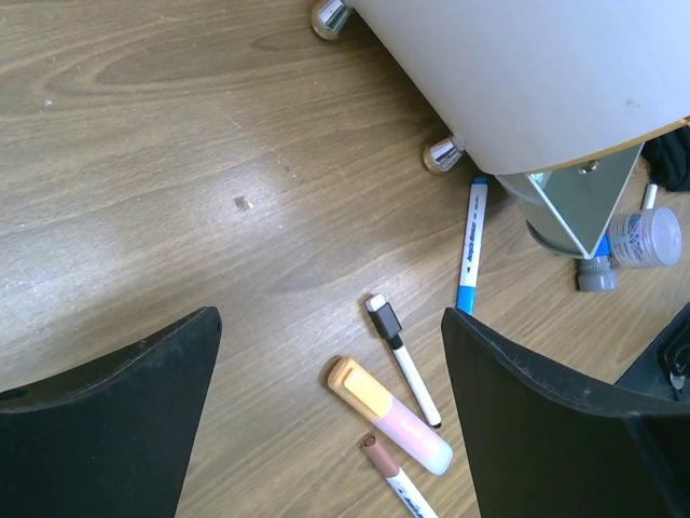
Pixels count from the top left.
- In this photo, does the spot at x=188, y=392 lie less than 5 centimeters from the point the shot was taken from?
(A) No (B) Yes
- A
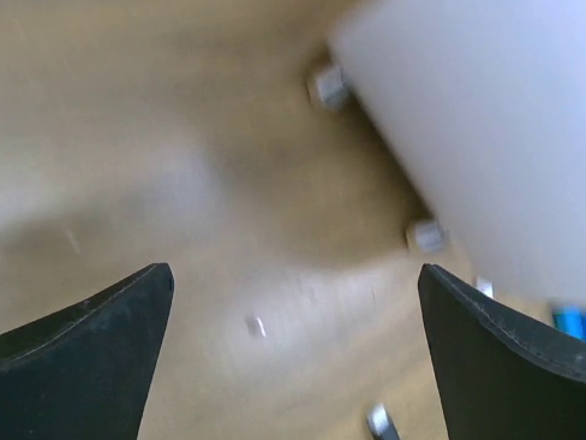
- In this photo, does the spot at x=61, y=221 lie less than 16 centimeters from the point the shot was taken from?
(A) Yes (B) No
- B
